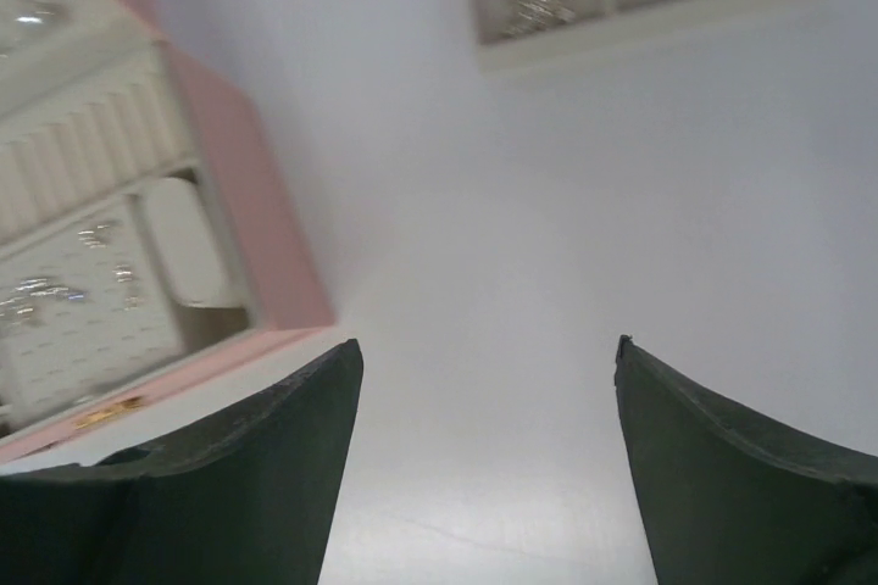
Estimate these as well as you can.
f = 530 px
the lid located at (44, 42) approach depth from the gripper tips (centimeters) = 20.2
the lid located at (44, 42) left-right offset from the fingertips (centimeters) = left 24.0
